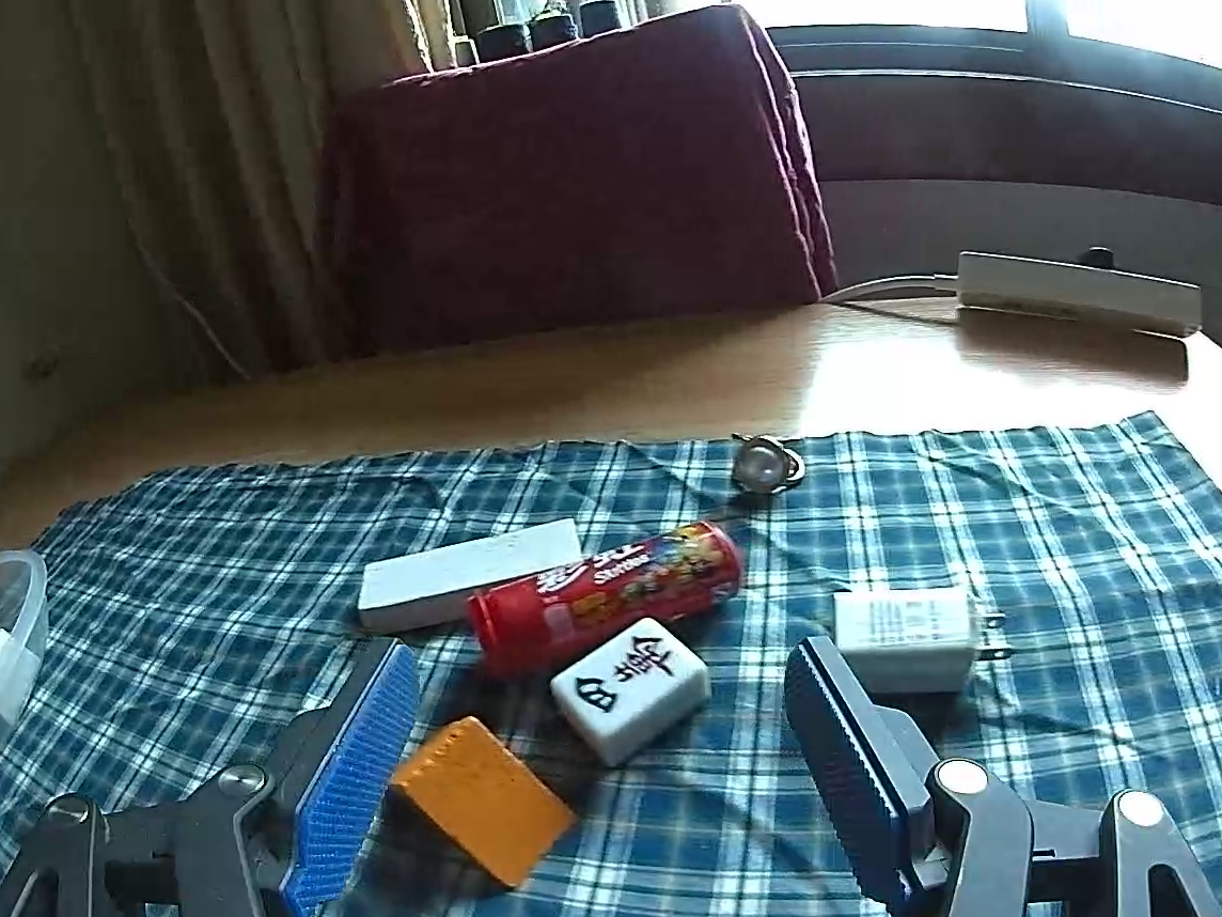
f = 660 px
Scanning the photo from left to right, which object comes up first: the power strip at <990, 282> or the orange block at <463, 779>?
The orange block.
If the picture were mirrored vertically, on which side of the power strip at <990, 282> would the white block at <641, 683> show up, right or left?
Left.
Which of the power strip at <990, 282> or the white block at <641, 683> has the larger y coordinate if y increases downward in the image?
The white block.
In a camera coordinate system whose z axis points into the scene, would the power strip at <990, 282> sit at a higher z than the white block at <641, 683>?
Yes.
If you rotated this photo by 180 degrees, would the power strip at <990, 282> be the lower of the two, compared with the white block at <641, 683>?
Yes.
